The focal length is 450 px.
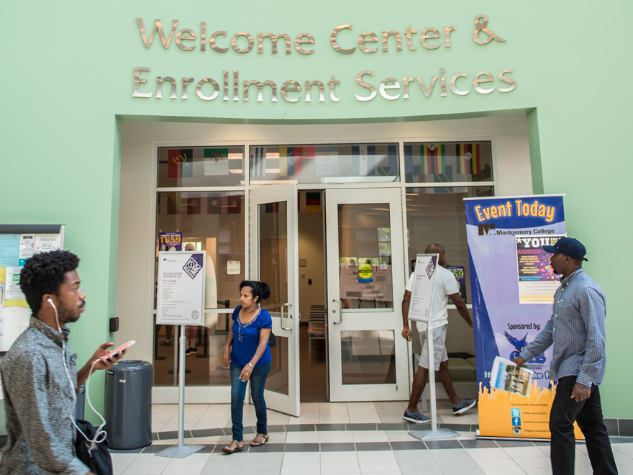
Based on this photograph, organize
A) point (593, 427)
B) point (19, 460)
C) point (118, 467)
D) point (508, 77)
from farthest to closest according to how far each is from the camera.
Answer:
point (508, 77)
point (118, 467)
point (593, 427)
point (19, 460)

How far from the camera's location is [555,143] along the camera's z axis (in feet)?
15.2

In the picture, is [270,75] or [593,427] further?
[270,75]

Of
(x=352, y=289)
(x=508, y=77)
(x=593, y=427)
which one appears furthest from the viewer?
(x=352, y=289)

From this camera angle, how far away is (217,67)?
473cm

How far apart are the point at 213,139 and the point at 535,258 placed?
3.99 meters

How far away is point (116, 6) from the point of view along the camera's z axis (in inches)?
183

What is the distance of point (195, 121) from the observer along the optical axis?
4.80 meters

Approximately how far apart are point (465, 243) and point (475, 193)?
2.14 feet

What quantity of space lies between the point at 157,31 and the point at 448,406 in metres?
5.25

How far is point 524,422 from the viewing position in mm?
4156

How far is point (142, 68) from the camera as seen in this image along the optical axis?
4.63 meters

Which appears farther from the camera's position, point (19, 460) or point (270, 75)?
point (270, 75)

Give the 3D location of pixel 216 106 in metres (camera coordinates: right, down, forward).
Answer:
(-1.05, -1.37, 4.72)

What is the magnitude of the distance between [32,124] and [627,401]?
20.9ft

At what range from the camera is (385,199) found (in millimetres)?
5714

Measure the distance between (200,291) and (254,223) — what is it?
5.43 feet

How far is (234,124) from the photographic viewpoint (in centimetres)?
575

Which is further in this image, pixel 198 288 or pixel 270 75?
pixel 270 75

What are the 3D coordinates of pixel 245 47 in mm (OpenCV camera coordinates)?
(-751, -2005, 4770)

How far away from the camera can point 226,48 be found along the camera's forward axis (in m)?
4.75

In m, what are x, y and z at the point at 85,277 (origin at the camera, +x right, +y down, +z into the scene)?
(-2.24, 0.39, 4.36)

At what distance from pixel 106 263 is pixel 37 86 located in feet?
6.31
